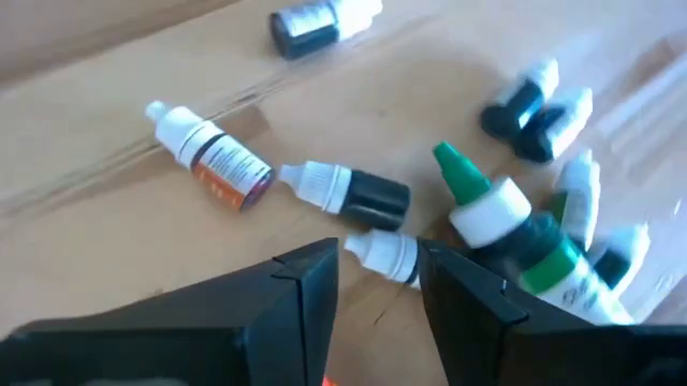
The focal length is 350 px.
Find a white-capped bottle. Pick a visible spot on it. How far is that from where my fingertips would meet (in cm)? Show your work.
Where the fingertips would meet: pixel (383, 255), depth ≈ 10.9 cm
White-capped bottle: pixel (388, 255), depth ≈ 12.4 cm
Forward = object depth − fingertip depth = 12.4 − 10.9 = 1.5 cm
Right of the fingertips ≈ 0.3 cm
Down from the fingertips ≈ 0.3 cm
Straight-line distance = √(forward² + right² + down²) = √(1.5² + 0.3² + 0.3²) = 1.6 cm
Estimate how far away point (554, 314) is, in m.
0.06
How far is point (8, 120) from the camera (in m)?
0.12
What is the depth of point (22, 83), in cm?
12.5
